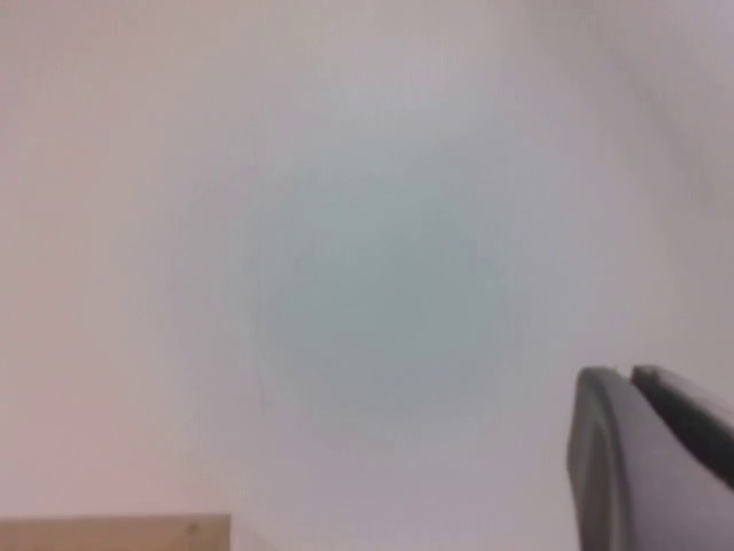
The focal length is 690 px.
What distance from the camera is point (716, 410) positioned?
0.092 m

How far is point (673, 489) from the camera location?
69 mm

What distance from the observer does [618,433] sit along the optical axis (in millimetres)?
86

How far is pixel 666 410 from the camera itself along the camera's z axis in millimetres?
96

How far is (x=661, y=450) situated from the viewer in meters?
0.080

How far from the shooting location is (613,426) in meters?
0.089

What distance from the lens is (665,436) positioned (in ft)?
0.280

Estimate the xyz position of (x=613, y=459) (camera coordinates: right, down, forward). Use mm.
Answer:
(30, 21, 81)

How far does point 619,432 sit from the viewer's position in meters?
0.086

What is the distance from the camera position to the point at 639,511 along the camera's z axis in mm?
64
